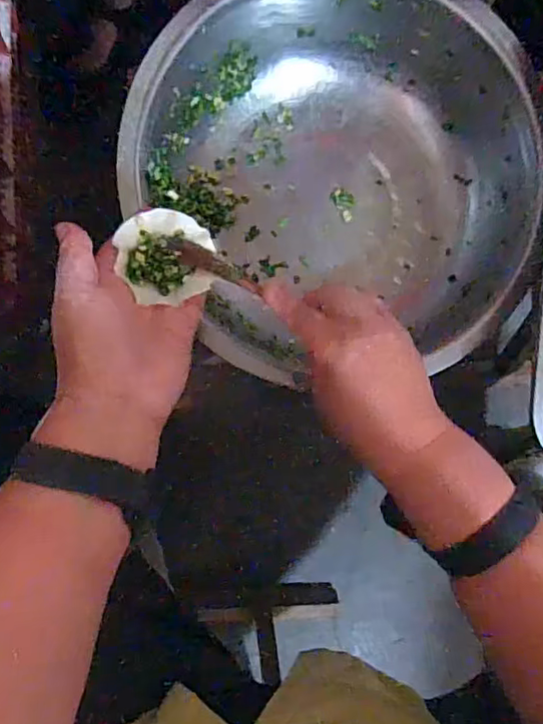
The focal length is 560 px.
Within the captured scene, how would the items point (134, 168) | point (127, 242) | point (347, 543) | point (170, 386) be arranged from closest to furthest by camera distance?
point (170, 386) → point (127, 242) → point (134, 168) → point (347, 543)

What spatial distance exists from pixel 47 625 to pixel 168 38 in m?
0.422

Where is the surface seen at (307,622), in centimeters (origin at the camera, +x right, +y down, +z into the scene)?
(5.2, 38.4, 80.1)

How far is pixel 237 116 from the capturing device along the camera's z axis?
1.782 ft

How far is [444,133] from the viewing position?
0.537 m

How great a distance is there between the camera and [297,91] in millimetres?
552

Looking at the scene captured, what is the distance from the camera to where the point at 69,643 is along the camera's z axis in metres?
0.301

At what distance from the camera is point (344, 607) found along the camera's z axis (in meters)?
0.827

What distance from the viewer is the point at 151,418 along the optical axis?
0.321m

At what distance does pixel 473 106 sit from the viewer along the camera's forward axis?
0.513 m

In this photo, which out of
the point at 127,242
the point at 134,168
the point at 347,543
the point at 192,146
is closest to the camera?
the point at 127,242

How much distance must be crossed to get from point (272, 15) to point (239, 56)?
0.042m

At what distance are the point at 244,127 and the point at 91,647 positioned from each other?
462mm

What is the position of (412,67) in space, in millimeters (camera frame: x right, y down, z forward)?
(129, -270, 540)

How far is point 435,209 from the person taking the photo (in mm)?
553

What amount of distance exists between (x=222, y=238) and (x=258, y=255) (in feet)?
0.126

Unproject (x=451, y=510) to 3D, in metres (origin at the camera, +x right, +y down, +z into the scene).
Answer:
(0.114, 0.095, 0.353)

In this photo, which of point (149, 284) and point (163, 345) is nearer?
point (163, 345)

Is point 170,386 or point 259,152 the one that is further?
point 259,152

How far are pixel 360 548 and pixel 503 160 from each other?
581 millimetres

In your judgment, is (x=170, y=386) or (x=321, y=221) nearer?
(x=170, y=386)

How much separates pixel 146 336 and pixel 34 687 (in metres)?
0.203

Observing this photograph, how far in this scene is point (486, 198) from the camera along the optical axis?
0.525m
